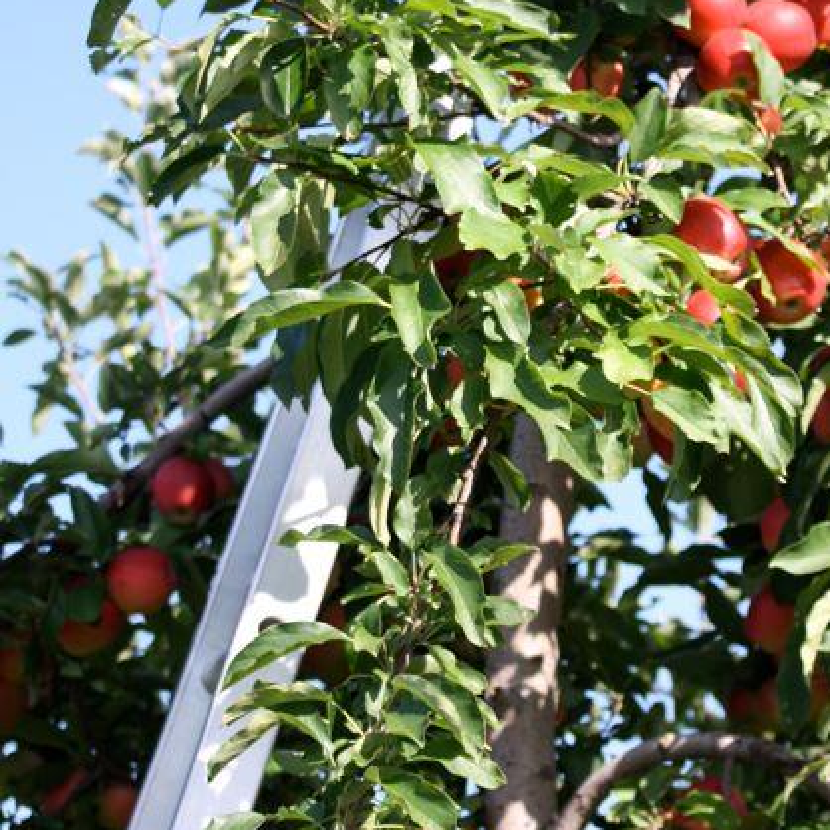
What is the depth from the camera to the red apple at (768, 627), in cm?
277.9
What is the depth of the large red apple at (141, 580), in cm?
300.6
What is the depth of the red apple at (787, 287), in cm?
246.1
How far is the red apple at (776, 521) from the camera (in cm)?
268.9
